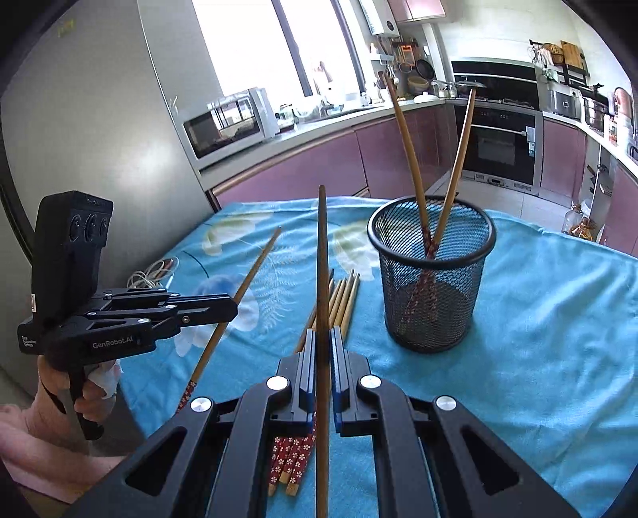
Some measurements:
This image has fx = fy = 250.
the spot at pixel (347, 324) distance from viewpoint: 227 mm
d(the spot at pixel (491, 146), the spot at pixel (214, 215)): 2276 mm
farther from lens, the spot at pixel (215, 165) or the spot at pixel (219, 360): the spot at pixel (215, 165)
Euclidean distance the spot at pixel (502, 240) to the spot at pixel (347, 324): 222 mm
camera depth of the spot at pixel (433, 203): 176 mm
